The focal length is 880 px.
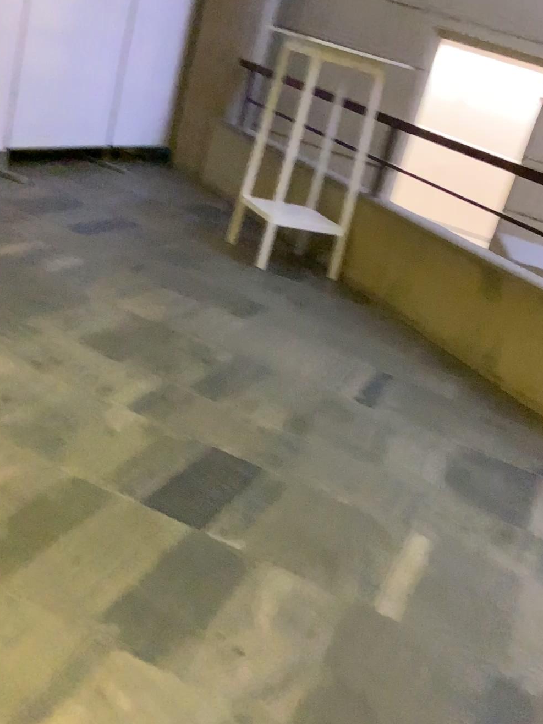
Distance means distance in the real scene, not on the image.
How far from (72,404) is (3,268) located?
125 cm

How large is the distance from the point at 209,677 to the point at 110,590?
12.4 inches

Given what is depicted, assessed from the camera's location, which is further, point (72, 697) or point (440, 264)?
point (440, 264)

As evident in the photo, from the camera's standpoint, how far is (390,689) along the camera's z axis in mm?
1804

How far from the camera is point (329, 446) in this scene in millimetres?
2879

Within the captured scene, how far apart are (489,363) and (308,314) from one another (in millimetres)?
888

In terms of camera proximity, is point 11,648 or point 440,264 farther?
point 440,264

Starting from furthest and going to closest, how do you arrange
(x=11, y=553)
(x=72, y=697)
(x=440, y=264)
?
(x=440, y=264), (x=11, y=553), (x=72, y=697)

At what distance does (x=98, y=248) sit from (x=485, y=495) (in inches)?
93.1

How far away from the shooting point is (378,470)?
110 inches

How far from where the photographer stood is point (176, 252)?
4.64m

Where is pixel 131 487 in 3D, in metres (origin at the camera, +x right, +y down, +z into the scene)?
(-0.37, 0.33, 2.30)

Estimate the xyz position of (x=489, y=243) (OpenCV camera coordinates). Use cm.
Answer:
(107, -58, 429)

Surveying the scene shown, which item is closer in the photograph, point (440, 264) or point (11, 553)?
point (11, 553)

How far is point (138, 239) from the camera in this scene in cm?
467

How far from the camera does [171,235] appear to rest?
4.96 m

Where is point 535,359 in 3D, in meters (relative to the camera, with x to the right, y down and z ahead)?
(1.15, -0.01, 3.80)

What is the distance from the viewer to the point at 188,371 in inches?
124

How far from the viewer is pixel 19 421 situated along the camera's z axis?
2.48 metres

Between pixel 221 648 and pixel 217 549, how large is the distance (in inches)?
14.4

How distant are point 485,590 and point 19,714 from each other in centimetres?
128

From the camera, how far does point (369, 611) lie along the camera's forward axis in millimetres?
2059

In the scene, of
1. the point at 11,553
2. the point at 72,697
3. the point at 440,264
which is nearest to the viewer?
the point at 72,697
